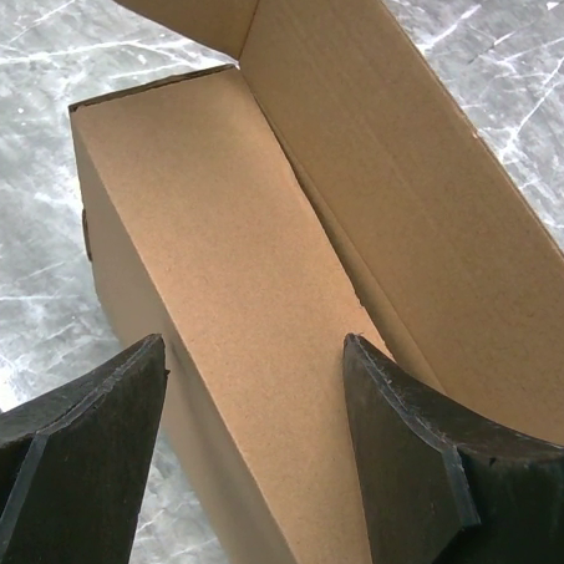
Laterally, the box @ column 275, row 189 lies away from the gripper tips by 7 millimetres to the right.
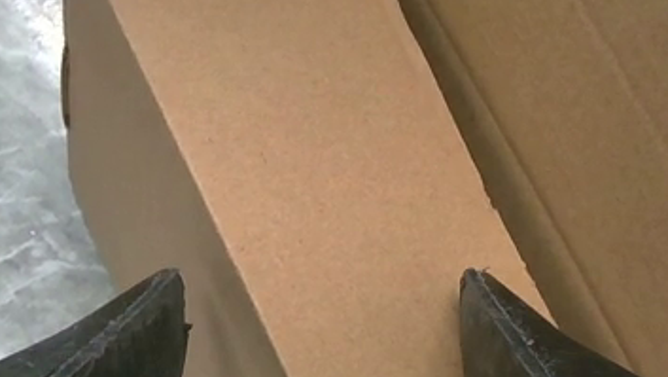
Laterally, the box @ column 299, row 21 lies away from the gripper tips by 5 millimetres to the left.
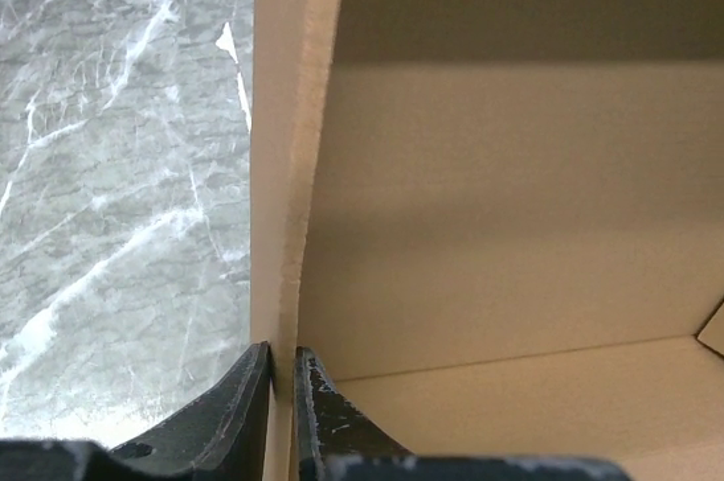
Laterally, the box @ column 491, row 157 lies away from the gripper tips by 75 millimetres to the right.
